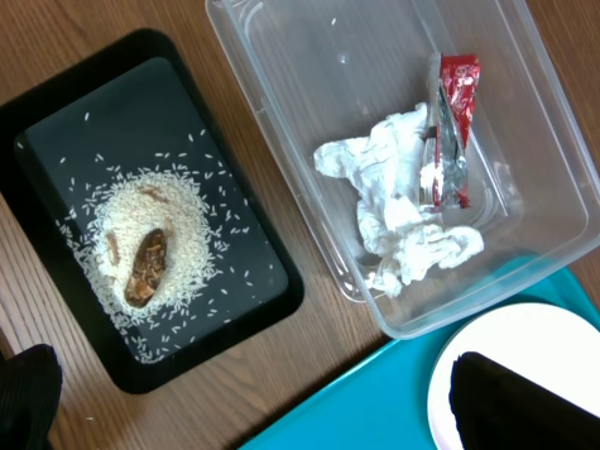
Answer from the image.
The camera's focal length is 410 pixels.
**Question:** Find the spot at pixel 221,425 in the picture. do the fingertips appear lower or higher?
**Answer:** higher

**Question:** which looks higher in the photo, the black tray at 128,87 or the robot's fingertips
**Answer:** the black tray at 128,87

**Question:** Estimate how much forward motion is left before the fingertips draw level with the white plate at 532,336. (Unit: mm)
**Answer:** 235 millimeters

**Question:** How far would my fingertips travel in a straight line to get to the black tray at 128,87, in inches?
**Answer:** 13.2 inches

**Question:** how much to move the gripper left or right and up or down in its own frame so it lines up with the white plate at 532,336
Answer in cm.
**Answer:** 26.6 centimeters right; 19.9 centimeters down

